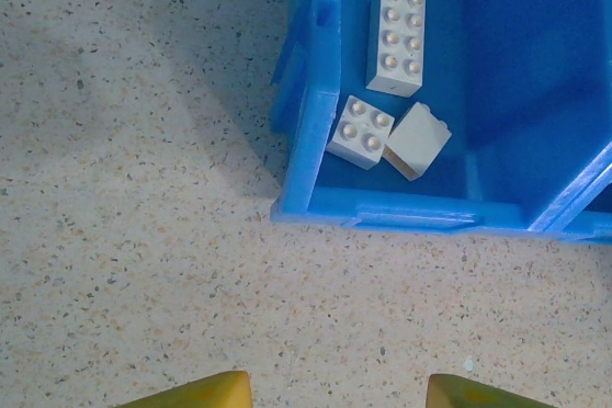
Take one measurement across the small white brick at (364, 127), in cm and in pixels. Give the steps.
Physical size ≈ 3.5 cm
Edges: (349, 161), (373, 108)
Size in the image = √((373 − 349)² + (161 − 108)²) = 58 px
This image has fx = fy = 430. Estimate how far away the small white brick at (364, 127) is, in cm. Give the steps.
Distance = focal length × physical size / size in the image = 430 × 3.5 / 58 = 25.9 cm
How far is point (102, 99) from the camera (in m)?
0.236
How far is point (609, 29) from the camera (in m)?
0.199
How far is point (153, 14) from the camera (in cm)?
24.9
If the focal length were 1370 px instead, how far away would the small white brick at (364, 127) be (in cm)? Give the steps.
Distance = focal length × physical size / size in the image = 1370 × 3.5 / 58 = 82.7 cm
